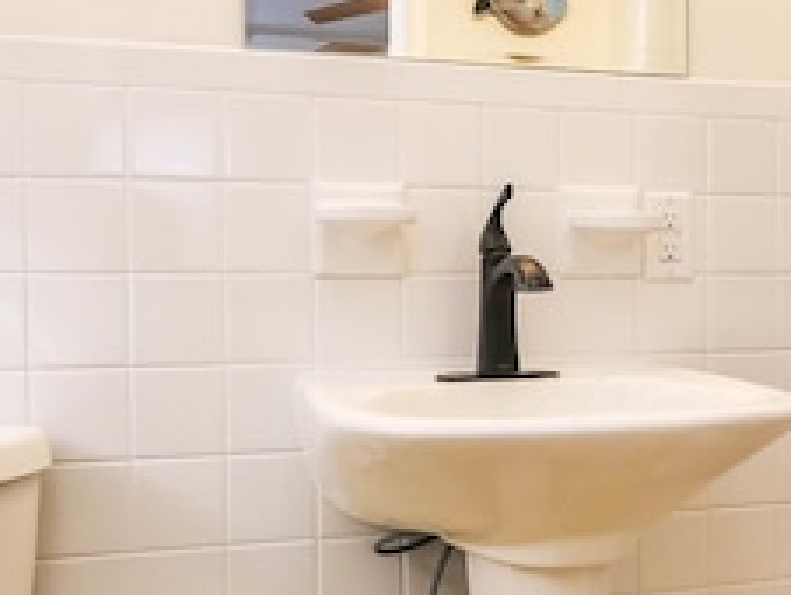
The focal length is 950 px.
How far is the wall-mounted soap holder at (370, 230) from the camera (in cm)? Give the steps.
Edges: (312, 217), (415, 217)
Actual span ≈ 12.7 cm
Apparent span = 415 − 312 = 103 px
Distance = focal length × actual span / apparent span = 950 × 12.7 / 103 = 117.1 cm
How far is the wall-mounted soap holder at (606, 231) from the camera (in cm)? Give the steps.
Edges: (563, 227), (662, 227)
Actual span ≈ 13.3 cm
Apparent span = 662 − 563 = 99 px
Distance = focal length × actual span / apparent span = 950 × 13.3 / 99 = 127.6 cm
